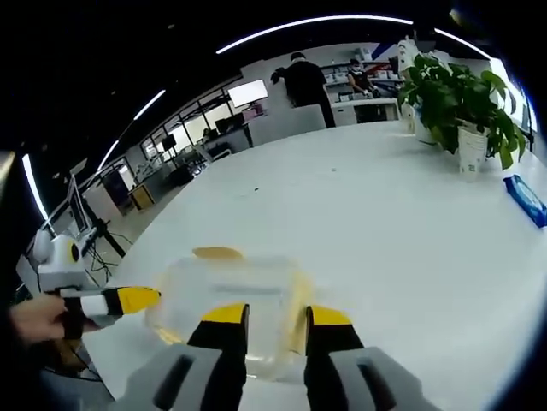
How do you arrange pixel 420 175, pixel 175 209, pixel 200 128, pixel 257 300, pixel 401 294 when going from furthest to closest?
1. pixel 200 128
2. pixel 175 209
3. pixel 420 175
4. pixel 257 300
5. pixel 401 294

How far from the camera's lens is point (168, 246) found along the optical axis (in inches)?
15.60

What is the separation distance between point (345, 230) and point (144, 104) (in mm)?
4613

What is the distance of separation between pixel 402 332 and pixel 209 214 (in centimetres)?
46.6

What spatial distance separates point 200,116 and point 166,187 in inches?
79.84

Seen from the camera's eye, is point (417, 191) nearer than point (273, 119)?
Yes

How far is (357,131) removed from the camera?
68.5 cm

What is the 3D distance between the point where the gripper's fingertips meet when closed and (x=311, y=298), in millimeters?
75

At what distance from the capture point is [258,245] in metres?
0.292

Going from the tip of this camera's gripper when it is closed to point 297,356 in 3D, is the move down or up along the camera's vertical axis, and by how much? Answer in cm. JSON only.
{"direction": "down", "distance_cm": 7.5}

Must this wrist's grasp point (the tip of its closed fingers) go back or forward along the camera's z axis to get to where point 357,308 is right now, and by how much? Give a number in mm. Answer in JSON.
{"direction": "forward", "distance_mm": 28}

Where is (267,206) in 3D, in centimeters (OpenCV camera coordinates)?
(-1.4, -2.5, 38.3)

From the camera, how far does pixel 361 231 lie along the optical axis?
24.0 cm

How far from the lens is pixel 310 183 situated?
0.405 m

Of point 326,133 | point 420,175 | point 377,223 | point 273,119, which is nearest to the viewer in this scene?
point 377,223

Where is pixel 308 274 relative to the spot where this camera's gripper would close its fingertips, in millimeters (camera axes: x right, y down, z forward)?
(32, 14, 86)

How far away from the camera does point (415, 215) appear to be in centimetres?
21.8

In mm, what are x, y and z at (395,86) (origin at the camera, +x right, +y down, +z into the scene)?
(2374, -2587, 2193)

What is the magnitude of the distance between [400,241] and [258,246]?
0.217m

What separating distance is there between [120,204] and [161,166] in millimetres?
2085

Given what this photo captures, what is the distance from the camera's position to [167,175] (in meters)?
3.930

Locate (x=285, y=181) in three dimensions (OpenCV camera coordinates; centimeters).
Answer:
(2.9, -9.4, 45.5)

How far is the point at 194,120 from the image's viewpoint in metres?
3.855

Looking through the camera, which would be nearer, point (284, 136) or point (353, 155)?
point (353, 155)

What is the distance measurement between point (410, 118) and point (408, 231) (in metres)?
0.560

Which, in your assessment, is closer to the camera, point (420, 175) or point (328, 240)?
point (328, 240)

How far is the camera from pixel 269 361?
13.4 centimetres
